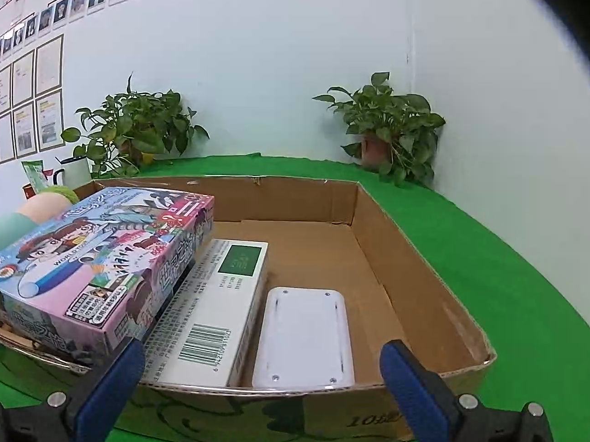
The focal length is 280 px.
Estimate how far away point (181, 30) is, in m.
0.806
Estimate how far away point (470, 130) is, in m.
0.547
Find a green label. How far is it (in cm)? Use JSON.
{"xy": [239, 261], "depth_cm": 24.6}
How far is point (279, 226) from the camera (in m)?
0.402
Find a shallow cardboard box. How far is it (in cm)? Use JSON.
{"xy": [419, 270], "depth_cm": 19.5}
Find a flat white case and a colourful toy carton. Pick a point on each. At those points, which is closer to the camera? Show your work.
Flat white case: at (305, 339), depth ≈ 17.3 cm
Colourful toy carton: at (99, 261), depth ≈ 13.6 cm
Comparison: 13.6 < 17.3
Closer: colourful toy carton
